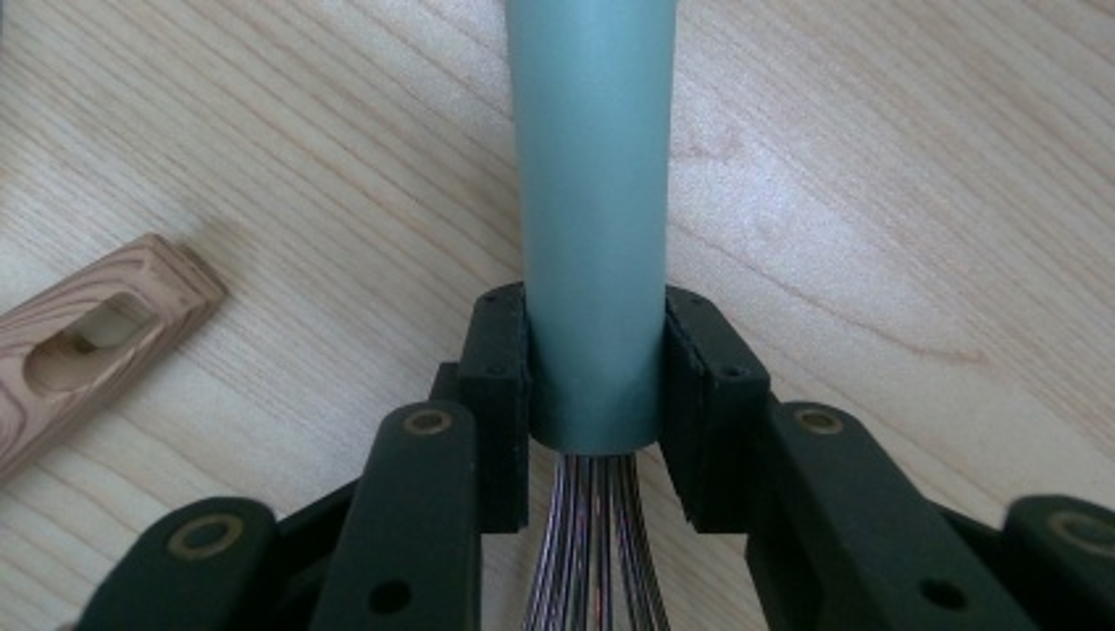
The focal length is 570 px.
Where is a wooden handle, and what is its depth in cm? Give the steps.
Location: (59, 327)
Endpoints: (43, 295), (117, 391)
Span in pixels = √((117 − 43)² + (391 − 295)²) = 121 px
Real span ≈ 1.9 cm
Distance from the camera = focal length × real span ÷ span in pixels = 570 × 1.9 ÷ 121 = 9.0 cm
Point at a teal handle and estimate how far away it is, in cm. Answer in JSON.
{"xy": [590, 46], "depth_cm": 6.8}
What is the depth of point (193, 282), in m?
0.097
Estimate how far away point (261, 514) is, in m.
0.059
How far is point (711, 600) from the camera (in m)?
0.124
